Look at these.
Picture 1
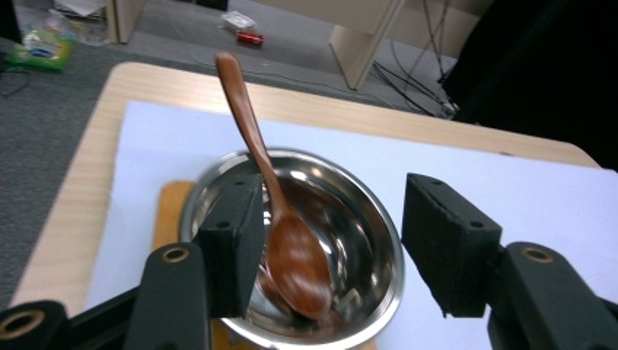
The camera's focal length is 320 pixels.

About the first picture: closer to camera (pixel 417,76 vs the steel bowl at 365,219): The steel bowl at 365,219
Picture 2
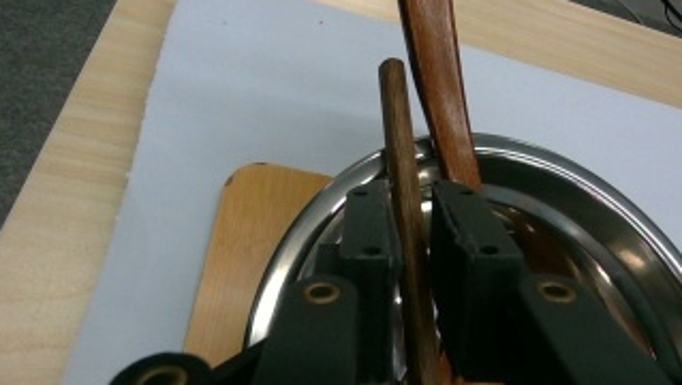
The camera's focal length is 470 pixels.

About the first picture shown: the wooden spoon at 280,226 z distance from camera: 20.6 cm
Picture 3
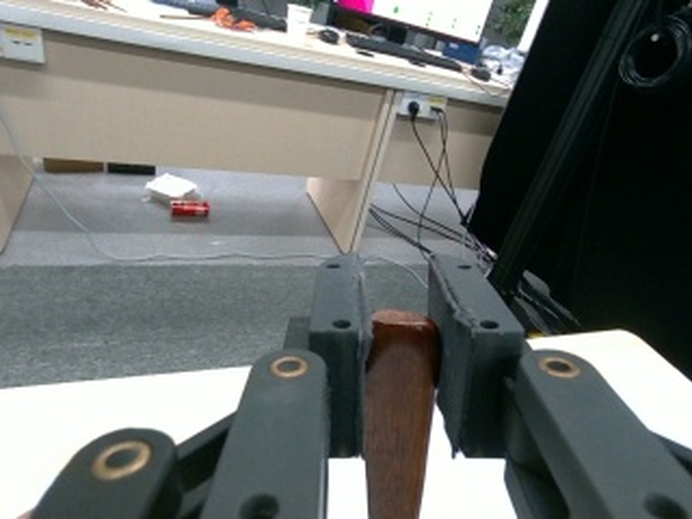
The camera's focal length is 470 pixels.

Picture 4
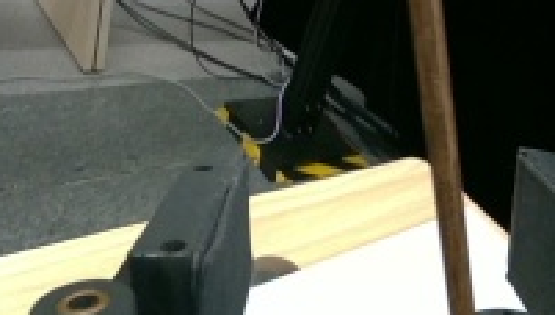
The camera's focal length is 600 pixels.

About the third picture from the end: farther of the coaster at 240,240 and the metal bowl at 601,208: The coaster
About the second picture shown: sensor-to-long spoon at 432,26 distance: 9.6 cm
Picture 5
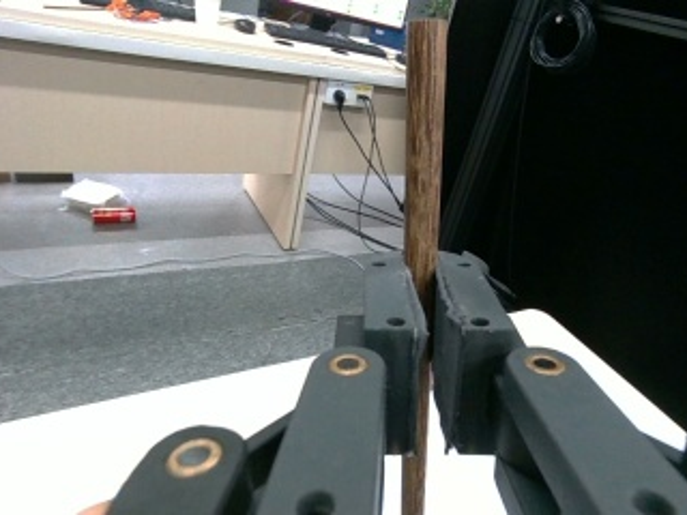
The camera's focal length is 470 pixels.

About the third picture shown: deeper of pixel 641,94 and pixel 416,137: Pixel 416,137
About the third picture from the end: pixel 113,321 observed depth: 134.5 cm
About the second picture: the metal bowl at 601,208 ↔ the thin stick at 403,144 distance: 7.6 cm
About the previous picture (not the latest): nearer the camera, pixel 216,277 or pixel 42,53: Pixel 216,277
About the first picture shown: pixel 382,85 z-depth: 204.9 cm
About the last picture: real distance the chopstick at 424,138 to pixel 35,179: 230.4 cm
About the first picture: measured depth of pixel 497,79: 140.0 cm
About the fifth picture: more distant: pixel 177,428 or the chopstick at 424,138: Pixel 177,428
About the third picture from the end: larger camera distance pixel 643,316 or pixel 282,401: Pixel 643,316
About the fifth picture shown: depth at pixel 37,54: 121.9 cm
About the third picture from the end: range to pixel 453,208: 250.3 cm
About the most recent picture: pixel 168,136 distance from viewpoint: 147.7 cm
